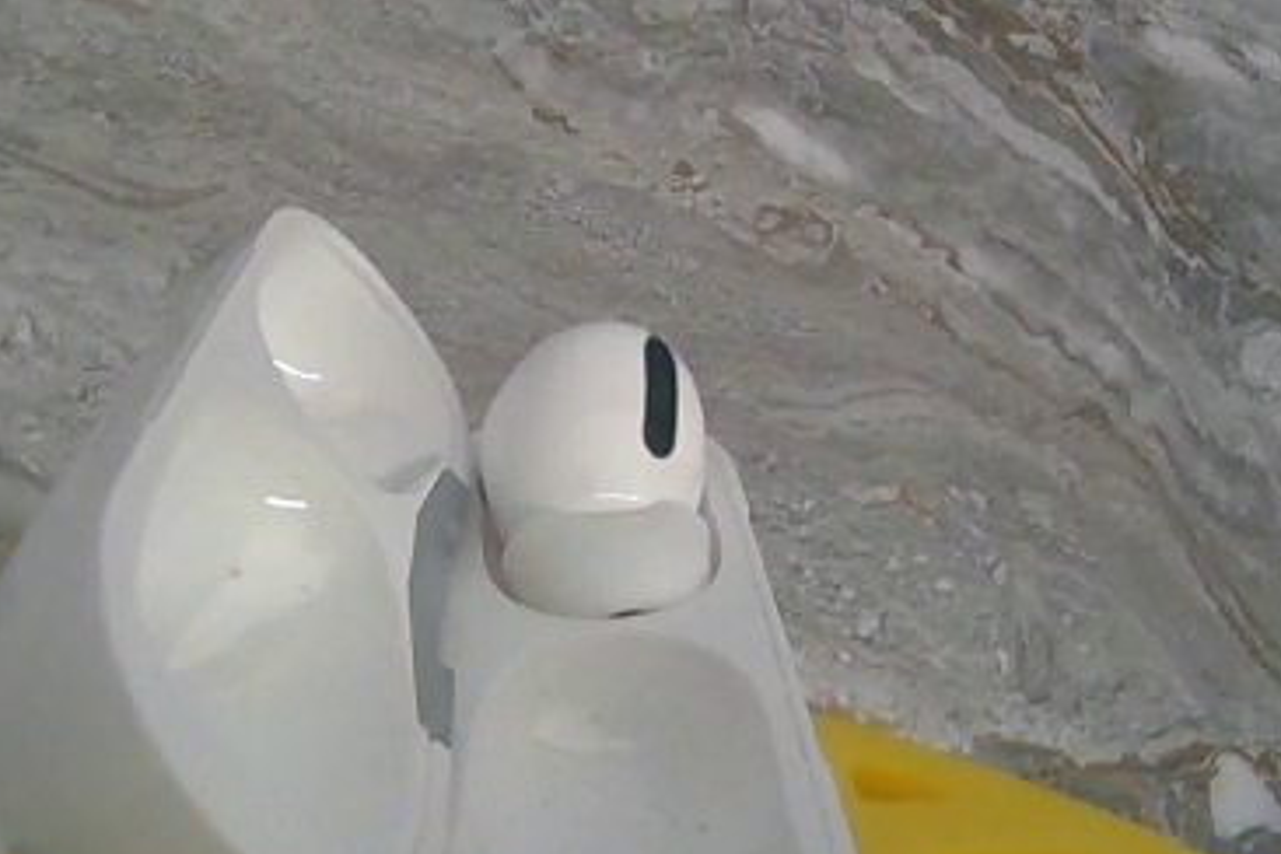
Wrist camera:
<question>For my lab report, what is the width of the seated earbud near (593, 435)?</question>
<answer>14 mm</answer>
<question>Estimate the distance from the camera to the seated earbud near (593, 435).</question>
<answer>82 mm</answer>
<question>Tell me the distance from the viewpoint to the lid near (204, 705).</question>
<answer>57 mm</answer>
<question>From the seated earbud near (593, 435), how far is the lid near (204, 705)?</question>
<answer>31 mm</answer>
